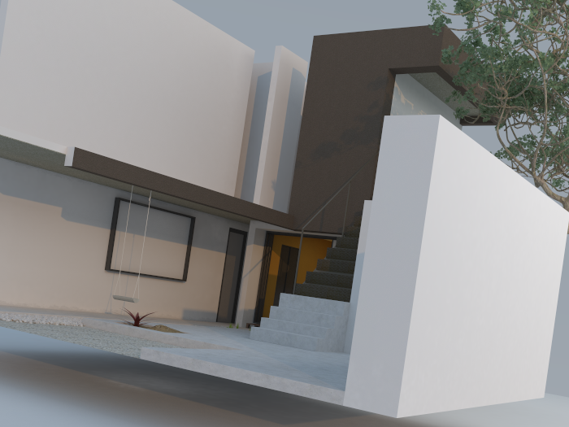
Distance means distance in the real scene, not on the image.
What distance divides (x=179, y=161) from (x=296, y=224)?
8.36ft

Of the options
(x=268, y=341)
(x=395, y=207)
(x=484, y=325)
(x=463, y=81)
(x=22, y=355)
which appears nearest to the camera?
(x=395, y=207)

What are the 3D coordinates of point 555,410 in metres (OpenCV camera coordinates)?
(5.24, 3.78, 13.27)

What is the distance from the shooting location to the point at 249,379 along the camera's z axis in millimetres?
6185

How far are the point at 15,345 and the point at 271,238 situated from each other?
543cm

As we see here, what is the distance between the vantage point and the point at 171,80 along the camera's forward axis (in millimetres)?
13836

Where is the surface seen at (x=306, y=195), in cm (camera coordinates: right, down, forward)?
(42, -33, 1377)

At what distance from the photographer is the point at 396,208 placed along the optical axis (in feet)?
18.6

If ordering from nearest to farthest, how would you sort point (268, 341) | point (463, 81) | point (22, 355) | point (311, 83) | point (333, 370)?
1. point (333, 370)
2. point (268, 341)
3. point (22, 355)
4. point (463, 81)
5. point (311, 83)

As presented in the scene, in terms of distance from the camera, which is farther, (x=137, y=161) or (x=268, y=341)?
(x=137, y=161)

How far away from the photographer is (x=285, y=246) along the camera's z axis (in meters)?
15.6

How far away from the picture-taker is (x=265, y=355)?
26.3 feet

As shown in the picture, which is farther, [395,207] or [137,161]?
[137,161]

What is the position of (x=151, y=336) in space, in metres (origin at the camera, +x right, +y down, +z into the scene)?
(-1.70, 1.57, 9.20)

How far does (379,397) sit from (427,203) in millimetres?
1547

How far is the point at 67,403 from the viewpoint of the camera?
7519mm

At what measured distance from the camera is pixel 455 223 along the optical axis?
5.99 meters

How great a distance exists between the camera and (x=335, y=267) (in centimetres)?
1142

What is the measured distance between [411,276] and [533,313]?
324cm

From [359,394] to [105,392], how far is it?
4.12 metres

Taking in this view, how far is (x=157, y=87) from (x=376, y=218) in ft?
28.5

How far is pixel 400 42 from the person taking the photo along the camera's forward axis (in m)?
13.2

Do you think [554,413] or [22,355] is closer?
[22,355]
